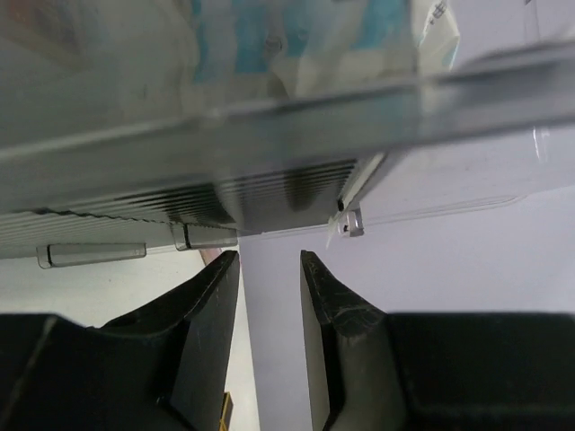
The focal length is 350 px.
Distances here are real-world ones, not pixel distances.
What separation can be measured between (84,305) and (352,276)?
0.538m

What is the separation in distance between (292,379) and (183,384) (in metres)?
0.664

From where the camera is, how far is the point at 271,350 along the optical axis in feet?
2.224

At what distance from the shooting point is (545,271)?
0.642 metres

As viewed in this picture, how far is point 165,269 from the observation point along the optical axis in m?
0.335

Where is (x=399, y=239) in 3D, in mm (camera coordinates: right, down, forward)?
(230, 40, 684)

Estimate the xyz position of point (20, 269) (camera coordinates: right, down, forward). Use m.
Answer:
(-0.130, 0.025, 0.174)

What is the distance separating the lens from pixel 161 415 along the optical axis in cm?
6.2

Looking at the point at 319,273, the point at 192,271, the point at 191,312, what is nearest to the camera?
the point at 191,312

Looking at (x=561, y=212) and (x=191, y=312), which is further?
(x=561, y=212)

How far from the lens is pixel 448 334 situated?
1.29 inches

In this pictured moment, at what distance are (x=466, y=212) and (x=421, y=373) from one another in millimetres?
732

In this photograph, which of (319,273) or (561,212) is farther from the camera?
(561,212)

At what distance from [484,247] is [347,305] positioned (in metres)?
0.684

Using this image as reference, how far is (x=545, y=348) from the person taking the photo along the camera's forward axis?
0.032 metres

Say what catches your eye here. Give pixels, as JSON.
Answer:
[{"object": "large clear acrylic drawer box", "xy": [270, 153]}]

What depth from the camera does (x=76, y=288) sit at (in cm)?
21.2

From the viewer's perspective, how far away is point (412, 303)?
0.664 m
